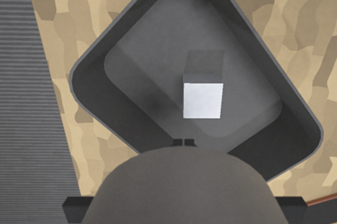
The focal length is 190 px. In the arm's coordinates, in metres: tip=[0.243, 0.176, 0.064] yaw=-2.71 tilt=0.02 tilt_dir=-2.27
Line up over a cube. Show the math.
Cube: pixel (201, 96)
Going straight down, the gripper lands at: (181, 85)
Gap right in the picture ≈ 0.023 m
Gap up in the picture ≈ 0.003 m
Picture right, in the arm's axes = (cos(yaw), sin(yaw)) = (cos(-2.71), sin(-2.71)) = (-0.908, -0.418)
Picture up, in the arm's axes = (-sin(yaw), cos(yaw)) = (0.418, -0.908)
Move = gap right * picture right + gap up * picture up = 0.023 * (-0.908, -0.418) + 0.003 * (0.418, -0.908) = (-0.020, -0.012) m
New position = tip + move = (0.243, 0.176) + (-0.020, -0.012) = (0.223, 0.164) m
Length of the move = sqrt((-0.020)^2 + (-0.012)^2) = 0.023 m
Already lined up (within 0.02 m)? 0.023 >= 0.02, so no
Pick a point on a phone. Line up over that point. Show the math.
Phone: pixel (332, 209)
Going straight down, the gripper lands at: (181, 85)
Gap right in the picture ≈ 0.275 m
Gap up in the picture ≈ -0.242 m
Picture right, in the arm's axes = (cos(yaw), sin(yaw)) = (cos(-2.71), sin(-2.71)) = (-0.908, -0.418)
Picture up, in the arm's axes = (-sin(yaw), cos(yaw)) = (0.418, -0.908)
Move = gap right * picture right + gap up * picture up = 0.275 * (-0.908, -0.418) + (-0.242) * (0.418, -0.908) = (-0.351, 0.105) m
New position = tip + move = (0.243, 0.176) + (-0.351, 0.105) = (-0.108, 0.281) m
Length of the move = sqrt((-0.351)^2 + 0.105^2) = 0.366 m
Already lined up (within 0.02 m)? 0.366 >= 0.02, so no
